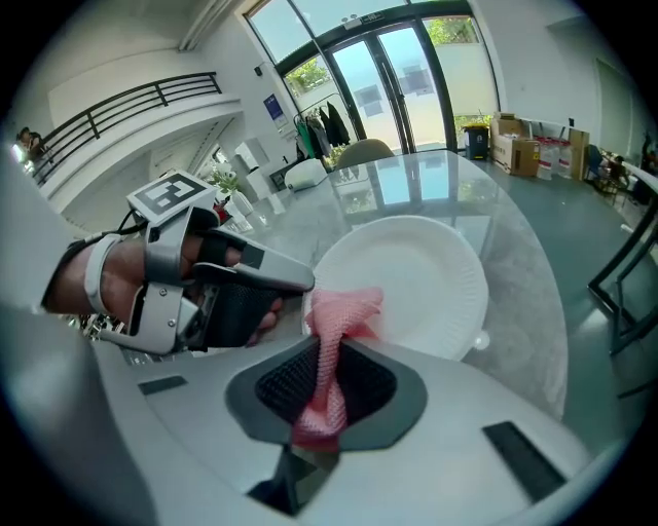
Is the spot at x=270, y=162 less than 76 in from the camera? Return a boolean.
false
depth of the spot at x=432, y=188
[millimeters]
about 229 mm
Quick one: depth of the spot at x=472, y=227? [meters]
about 0.141 m
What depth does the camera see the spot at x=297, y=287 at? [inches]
about 5.7 in
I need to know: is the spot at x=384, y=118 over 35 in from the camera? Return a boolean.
true
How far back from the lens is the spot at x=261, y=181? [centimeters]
about 308.5 cm
